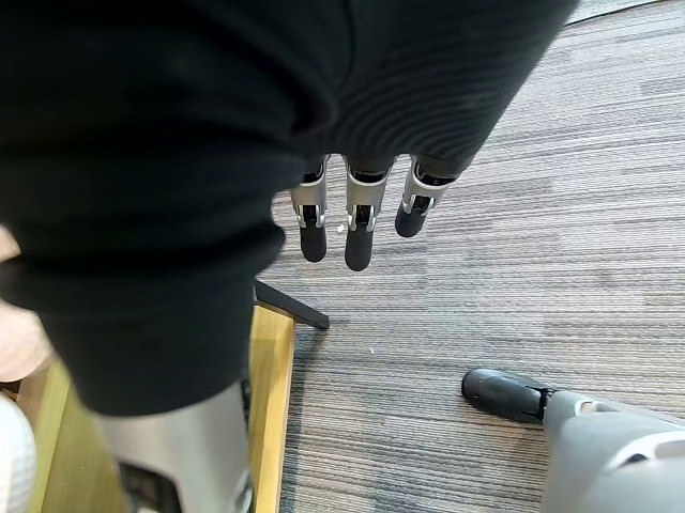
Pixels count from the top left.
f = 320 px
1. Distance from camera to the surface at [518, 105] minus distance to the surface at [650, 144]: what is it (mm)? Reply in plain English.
Depth difference is 94 mm.
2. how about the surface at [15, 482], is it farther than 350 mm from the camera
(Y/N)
N
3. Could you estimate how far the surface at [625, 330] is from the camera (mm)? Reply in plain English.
Depth: 460 mm.
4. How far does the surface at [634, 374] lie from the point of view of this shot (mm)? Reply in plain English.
About 443 mm.
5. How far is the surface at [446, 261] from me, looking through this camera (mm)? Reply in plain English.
About 565 mm.
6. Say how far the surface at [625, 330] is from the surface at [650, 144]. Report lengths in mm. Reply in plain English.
roughly 306 mm
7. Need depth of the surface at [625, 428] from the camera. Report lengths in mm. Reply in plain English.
It's about 192 mm away.
